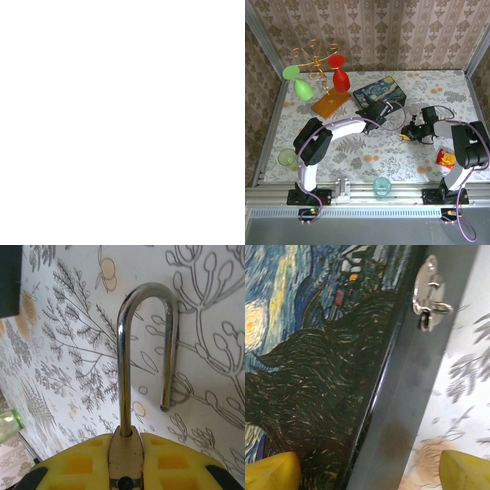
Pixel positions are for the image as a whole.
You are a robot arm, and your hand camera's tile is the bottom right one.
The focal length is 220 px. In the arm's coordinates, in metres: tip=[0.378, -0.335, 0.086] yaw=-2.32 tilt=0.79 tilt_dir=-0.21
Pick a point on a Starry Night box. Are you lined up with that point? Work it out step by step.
Starry Night box: pixel (294, 359)
Going straight down, the gripper lands at: (369, 463)
Offset right in the image ≈ -0.029 m
Offset up in the image ≈ 0.046 m
Image right, in the arm's axes = (cos(yaw), sin(yaw)) = (cos(-2.32), sin(-2.32)) = (-0.681, -0.732)
Image up, in the arm's axes = (-sin(yaw), cos(yaw)) = (0.732, -0.681)
Move = offset right · image right + offset up · image up = -0.029 · (-0.681, -0.732) + 0.046 · (0.732, -0.681) = (0.053, -0.010) m
Goal = tip + move = (0.378, -0.335) + (0.053, -0.010) = (0.431, -0.345) m
Length of the move = √(0.053² + (-0.010)²) = 0.054 m
Lined up (within 0.02 m)? 0.054 ≥ 0.02, so no
